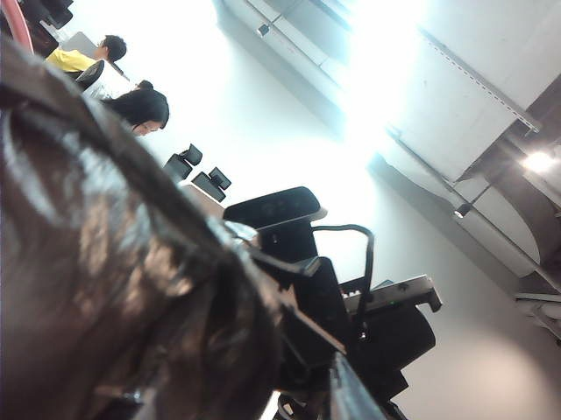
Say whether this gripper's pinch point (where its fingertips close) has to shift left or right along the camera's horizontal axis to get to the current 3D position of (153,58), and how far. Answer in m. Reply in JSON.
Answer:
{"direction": "left", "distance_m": 1.695}

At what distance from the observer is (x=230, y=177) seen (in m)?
4.762

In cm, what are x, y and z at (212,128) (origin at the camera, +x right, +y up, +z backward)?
(-92.9, 102.4, -490.7)

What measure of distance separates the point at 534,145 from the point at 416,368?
260.5 cm

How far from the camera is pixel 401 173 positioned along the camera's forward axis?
480.4 cm

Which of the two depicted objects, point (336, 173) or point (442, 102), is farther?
point (336, 173)

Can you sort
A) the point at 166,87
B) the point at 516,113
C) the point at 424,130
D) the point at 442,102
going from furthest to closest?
1. the point at 166,87
2. the point at 424,130
3. the point at 442,102
4. the point at 516,113

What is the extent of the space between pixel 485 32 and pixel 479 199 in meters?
1.947

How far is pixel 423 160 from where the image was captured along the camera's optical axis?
4.062 meters

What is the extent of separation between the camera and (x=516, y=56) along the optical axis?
93.86 inches

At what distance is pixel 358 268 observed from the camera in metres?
4.444

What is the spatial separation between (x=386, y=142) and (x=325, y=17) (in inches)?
54.58

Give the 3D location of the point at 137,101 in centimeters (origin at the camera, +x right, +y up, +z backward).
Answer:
(-73.8, 54.0, -195.7)

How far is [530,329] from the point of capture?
14.613 ft

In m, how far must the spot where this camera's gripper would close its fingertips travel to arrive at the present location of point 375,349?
0.211

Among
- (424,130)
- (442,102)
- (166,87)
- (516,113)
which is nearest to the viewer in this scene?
(516,113)

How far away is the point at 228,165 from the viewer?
4.798 m

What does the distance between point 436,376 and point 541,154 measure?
2.587 metres

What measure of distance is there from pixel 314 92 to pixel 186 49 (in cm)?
173.2

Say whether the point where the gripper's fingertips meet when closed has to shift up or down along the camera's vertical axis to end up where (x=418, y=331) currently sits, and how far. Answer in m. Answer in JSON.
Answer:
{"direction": "down", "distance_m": 0.048}

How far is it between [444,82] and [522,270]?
2.556m

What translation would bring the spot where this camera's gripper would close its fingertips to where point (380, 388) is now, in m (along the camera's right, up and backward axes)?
(0.076, -0.091, -0.193)

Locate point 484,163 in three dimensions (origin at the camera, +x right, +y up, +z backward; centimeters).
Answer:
(179.9, 44.0, -366.6)

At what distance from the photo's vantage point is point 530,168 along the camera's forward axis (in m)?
3.203

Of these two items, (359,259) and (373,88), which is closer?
(373,88)

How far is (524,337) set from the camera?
443.1 centimetres
